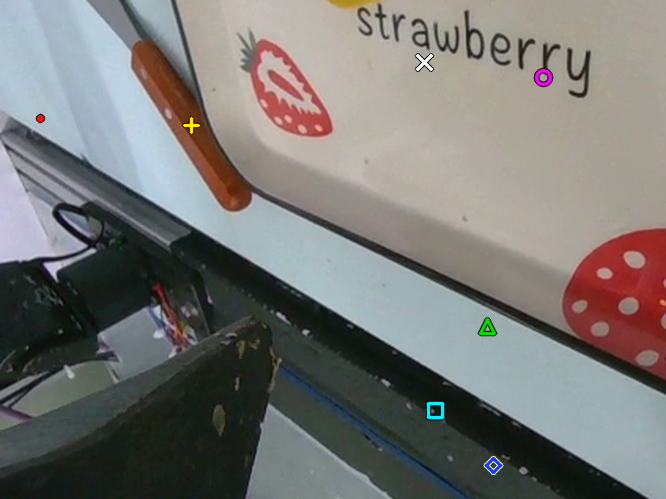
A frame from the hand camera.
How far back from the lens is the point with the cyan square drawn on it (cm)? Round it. 39 cm
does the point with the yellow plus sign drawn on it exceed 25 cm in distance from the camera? yes
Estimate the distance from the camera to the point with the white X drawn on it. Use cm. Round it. 26 cm
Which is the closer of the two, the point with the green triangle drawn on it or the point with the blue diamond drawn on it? the point with the green triangle drawn on it
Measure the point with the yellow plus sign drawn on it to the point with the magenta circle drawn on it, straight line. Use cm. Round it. 25 cm
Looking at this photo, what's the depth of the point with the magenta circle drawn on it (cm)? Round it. 22 cm
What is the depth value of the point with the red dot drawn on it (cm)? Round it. 70 cm
